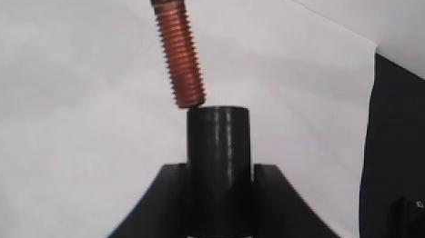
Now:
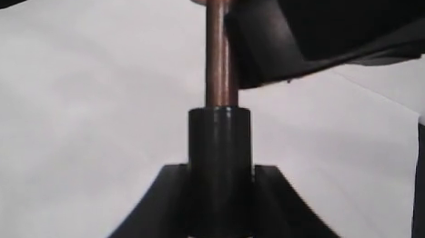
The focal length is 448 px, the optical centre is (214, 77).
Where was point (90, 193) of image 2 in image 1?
[42, 116]
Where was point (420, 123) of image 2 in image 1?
[377, 53]
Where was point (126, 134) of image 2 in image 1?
[80, 59]
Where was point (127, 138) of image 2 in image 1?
[81, 62]
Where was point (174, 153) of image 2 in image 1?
[130, 78]
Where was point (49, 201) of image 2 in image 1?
out of view
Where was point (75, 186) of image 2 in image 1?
[26, 110]
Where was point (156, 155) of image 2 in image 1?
[111, 80]
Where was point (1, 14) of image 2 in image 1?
out of view
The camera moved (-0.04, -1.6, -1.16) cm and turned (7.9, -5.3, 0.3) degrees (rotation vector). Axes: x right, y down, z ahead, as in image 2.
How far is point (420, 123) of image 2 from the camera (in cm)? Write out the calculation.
Match in image 1: (377, 53)
Lens distortion: small
With the camera's turn undone = (377, 53) rotated by (-7.9, 5.3, -0.3) degrees = (426, 114)
Disparity in y = 114 - 123 = -9 px, too small to triangulate
Depth ≈ 69.1 cm
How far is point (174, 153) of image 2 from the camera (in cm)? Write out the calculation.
Match in image 1: (130, 78)
Lens distortion: small
With the camera's turn undone = (130, 78) rotated by (-7.9, 5.3, -0.3) degrees = (172, 140)
Disparity in y = 140 - 153 = -13 px
Pixels from centre = 140 - 77 = 63 px
Depth = (focal length * move down - pixels from centre * move ahead) / disparity = (448 * (-1.6) - 63 * (-1.16)) / (-13) = (-716.8 - (-73.08)) / (-13) = -643.72 / (-13) = 49.5 cm
